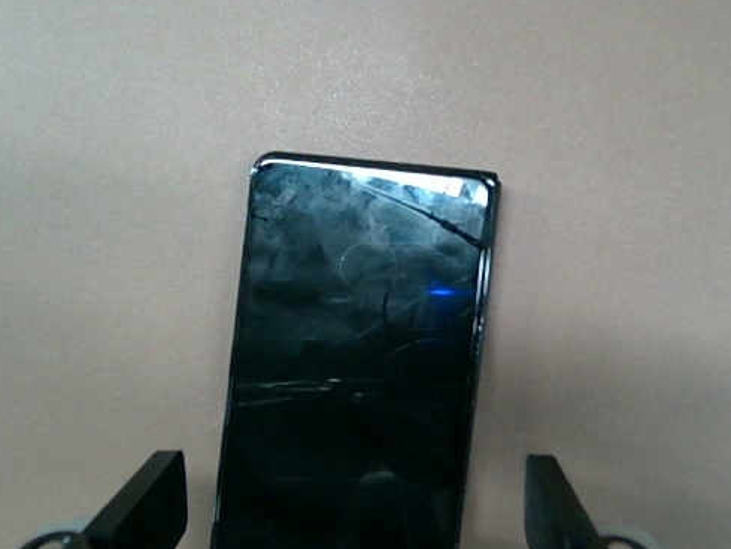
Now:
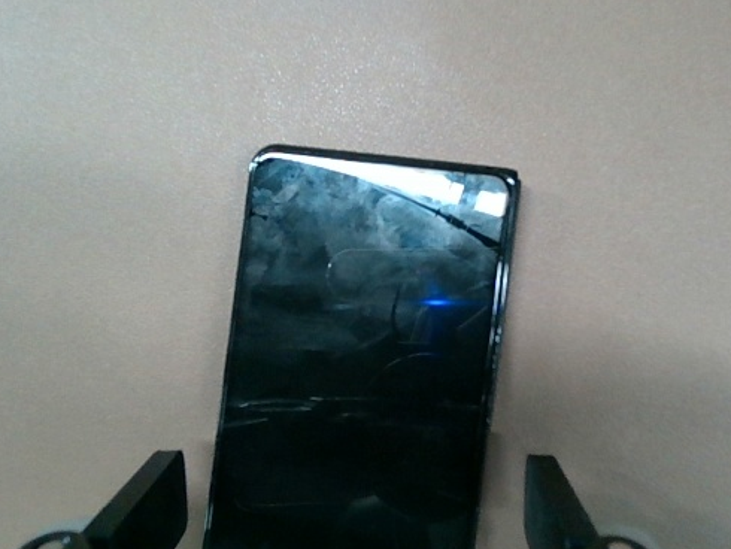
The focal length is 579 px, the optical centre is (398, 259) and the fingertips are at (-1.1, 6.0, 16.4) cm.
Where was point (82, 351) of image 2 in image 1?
[98, 344]
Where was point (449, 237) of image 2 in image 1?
[435, 236]
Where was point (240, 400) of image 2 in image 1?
[249, 384]
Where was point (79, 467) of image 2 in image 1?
[96, 453]
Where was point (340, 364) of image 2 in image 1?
[337, 353]
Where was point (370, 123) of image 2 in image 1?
[362, 130]
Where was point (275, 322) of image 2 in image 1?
[276, 316]
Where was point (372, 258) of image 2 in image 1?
[364, 256]
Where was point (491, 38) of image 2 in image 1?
[473, 49]
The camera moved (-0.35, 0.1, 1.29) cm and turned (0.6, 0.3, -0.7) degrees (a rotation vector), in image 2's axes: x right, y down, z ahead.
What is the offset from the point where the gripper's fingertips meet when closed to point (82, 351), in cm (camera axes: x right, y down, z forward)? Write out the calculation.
Match in image 1: (98, 344)
Lens distortion: small
Corrected for the turn = (98, 344) rotated by (-0.6, -0.3, 0.7) degrees = (93, 347)
Disparity in x = 93 - 82 = 11 px
Pixels from centre = 93 - 398 = -305 px
Depth = (focal length × move right - pixels from centre × move ahead) / disparity = (579 × (-0.35) - (-305) × 1.29) / 11 = (-202.65 - (-393.45)) / 11 = 190.8 / 11 = 17.3 cm
Right of the camera = (x - centre x) × depth / focal length = (82 - 398) × 17.3 / 579 = -9.4 cm
Down from the camera = (y - centre y) × depth / focal length = (351 - 259) × 17.3 / 579 = 2.7 cm
From the fingertips = (right, down, depth) - fingertips = (-9.4, 2.7, 17.3) - (-1.1, 6.0, 16.4) = (-8.3, -3.3, 0.9) cm
Would the fingertips close on that exact spot? no
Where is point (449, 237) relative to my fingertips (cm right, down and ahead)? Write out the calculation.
Match in image 1: (435, 236)
Lens distortion: small
Corrected for the turn = (435, 236) rotated by (-0.6, -0.3, 0.7) degrees = (432, 243)
Disparity in x = 432 - 449 = -17 px
Pixels from centre = 432 - 398 = 34 px
Depth = (focal length × move right - pixels from centre × move ahead) / disparity = (579 × (-0.35) - 34 × 1.29) / (-17) = (-202.65 - 43.86) / (-17) = -246.51 / (-17) = 14.5 cm
Right of the camera = (x - centre x) × depth / focal length = (449 - 398) × 14.5 / 579 = 1.3 cm
Down from the camera = (y - centre y) × depth / focal length = (237 - 259) × 14.5 / 579 = -0.6 cm
From the fingertips = (right, down, depth) - fingertips = (1.3, -0.6, 14.5) - (-1.1, 6.0, 16.4) = (2.4, -6.6, -1.9) cm
Would the fingertips close on that exact spot? no
